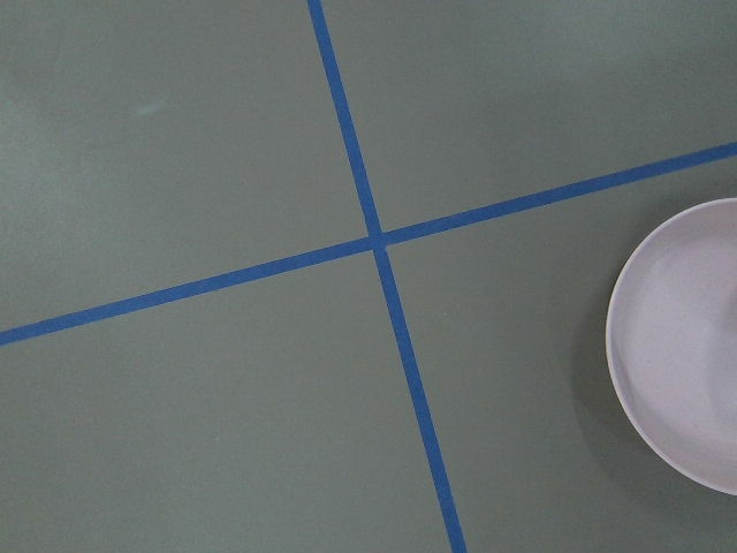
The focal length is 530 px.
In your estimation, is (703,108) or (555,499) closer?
(555,499)

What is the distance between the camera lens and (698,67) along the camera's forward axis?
1.318ft

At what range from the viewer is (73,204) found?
0.398 metres

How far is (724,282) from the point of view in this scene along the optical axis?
38.0 centimetres

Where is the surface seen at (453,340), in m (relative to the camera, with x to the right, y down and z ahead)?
(0.061, 0.044, 0.384)

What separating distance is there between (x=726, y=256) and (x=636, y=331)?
85 mm

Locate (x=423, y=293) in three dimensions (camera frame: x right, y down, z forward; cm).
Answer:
(4.0, 1.0, 38.8)

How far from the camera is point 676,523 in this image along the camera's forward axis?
369 mm

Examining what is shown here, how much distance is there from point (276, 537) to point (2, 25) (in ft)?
1.445

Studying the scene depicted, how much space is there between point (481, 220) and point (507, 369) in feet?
0.358

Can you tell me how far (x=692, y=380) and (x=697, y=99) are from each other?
0.208m

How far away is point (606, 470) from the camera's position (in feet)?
1.225

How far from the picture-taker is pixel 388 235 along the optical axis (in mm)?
393

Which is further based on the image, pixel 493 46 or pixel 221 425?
pixel 493 46

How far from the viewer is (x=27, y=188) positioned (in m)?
0.400

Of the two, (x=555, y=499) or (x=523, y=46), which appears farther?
(x=523, y=46)

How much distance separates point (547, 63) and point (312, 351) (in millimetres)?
278

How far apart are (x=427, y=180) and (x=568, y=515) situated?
0.844ft

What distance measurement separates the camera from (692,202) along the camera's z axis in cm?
39.2

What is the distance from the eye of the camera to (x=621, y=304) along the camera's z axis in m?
0.368

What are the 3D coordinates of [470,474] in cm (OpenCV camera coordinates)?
(7.1, 13.7, 37.5)
